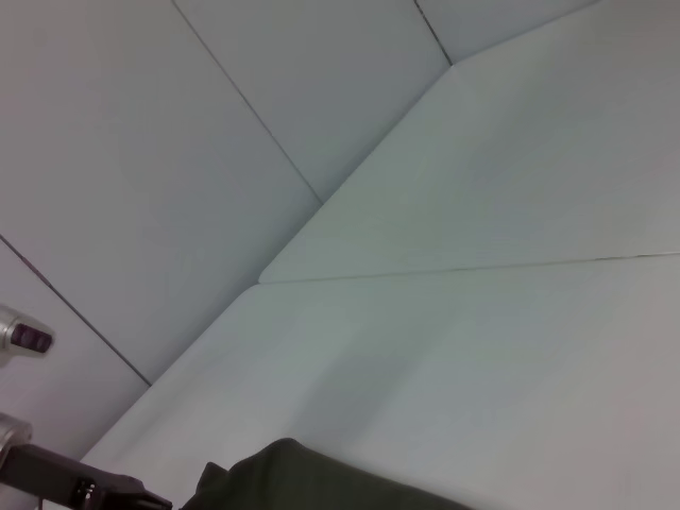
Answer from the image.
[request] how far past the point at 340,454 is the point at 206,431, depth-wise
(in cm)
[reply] 17.2 cm.
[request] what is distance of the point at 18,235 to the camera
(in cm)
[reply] 79.1 cm.
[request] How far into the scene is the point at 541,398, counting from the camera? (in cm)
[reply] 41.5 cm.
